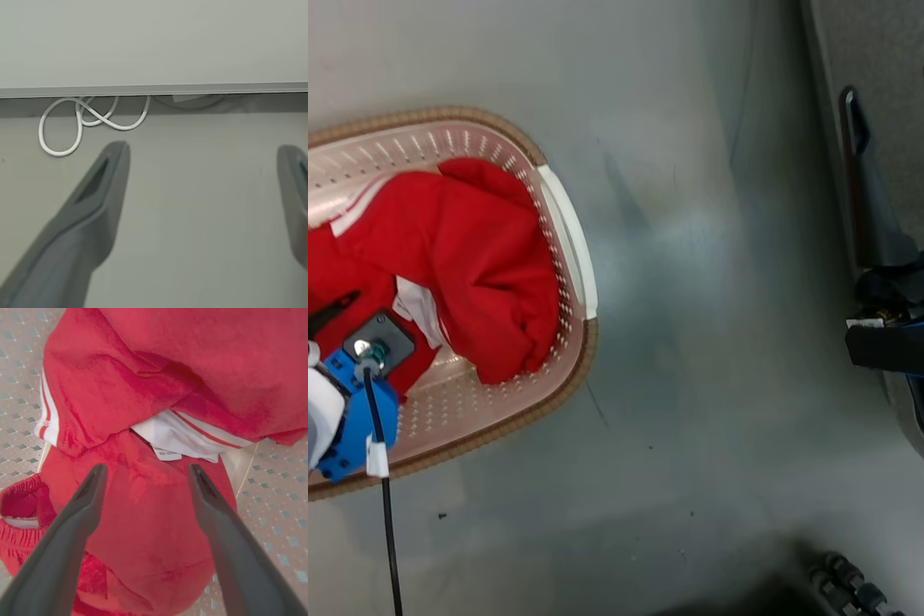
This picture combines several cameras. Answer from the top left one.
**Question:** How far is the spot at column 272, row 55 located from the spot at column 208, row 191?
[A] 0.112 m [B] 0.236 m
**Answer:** [B] 0.236 m

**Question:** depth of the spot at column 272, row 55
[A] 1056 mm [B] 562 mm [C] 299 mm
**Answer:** [B] 562 mm

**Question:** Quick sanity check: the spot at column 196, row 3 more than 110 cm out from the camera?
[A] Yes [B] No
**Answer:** [B] No

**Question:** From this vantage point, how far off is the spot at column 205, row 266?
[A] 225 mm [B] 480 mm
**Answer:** [B] 480 mm

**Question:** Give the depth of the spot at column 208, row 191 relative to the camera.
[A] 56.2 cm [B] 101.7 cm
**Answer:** [A] 56.2 cm

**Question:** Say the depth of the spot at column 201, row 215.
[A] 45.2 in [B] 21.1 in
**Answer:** [B] 21.1 in

